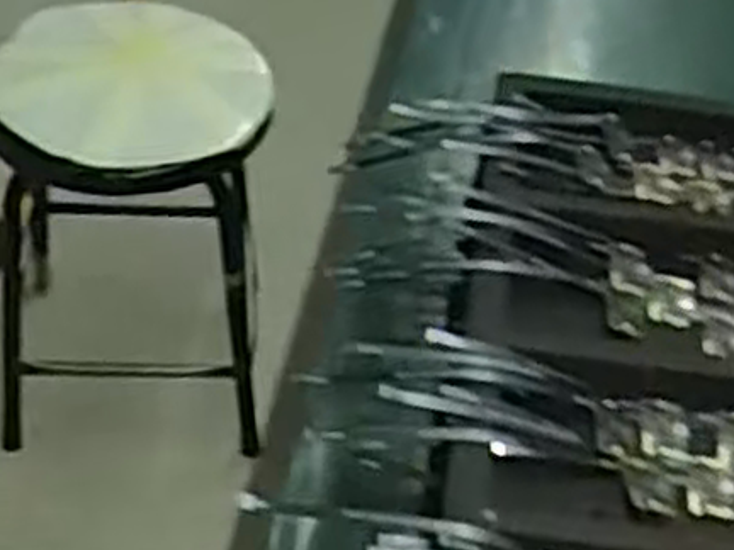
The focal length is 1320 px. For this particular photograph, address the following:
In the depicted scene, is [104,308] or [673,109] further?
[104,308]

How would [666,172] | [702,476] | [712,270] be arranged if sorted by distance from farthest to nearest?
[666,172]
[712,270]
[702,476]

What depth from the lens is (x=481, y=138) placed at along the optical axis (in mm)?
853

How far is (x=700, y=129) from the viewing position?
35.18 inches

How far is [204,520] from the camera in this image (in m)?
1.583

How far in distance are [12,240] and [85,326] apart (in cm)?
20.9

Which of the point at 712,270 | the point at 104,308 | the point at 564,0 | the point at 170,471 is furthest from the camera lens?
the point at 104,308

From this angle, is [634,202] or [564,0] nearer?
[634,202]

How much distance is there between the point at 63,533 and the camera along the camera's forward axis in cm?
157.7

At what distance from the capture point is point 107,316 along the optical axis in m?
1.903

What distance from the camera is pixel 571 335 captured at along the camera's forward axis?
0.715 m

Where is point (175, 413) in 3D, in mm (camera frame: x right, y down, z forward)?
(-243, 176, 1675)

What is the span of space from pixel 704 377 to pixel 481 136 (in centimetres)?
23.1

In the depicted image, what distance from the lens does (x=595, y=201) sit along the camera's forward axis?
2.690ft

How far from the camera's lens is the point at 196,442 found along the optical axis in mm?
1658

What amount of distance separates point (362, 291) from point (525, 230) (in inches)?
4.21

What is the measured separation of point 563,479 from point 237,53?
1025 millimetres

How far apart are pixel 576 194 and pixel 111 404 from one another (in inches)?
39.69

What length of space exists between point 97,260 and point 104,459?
0.313 meters

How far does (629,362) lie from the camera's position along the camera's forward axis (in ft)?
2.327

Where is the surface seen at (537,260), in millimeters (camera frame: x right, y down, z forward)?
(98, -8, 762)

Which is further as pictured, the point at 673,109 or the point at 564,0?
the point at 564,0

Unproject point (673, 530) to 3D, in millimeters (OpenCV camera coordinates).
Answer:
(146, 122, 626)
